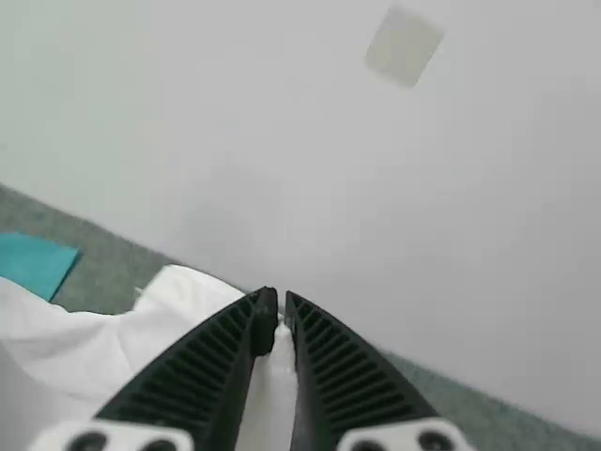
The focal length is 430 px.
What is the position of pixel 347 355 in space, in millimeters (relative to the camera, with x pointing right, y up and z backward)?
(12, -31, -100)

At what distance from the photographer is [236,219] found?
56.3 cm

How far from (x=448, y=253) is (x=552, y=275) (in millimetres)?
116

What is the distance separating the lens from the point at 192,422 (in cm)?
8.0

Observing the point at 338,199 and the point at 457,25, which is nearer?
the point at 457,25

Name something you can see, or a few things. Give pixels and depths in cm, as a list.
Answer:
- wall (281, 140): 51.1 cm

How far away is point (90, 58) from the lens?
51.2 centimetres

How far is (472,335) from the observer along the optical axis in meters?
0.562

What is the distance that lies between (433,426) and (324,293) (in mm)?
520

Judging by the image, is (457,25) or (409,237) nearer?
(457,25)

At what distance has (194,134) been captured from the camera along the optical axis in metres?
0.534

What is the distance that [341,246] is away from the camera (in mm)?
551

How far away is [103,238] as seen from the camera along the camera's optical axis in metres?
0.603

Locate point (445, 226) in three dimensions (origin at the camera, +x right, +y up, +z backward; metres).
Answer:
(0.176, -0.007, -0.505)

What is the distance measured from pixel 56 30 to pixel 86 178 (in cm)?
18.1

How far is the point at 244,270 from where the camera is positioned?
60.2 cm
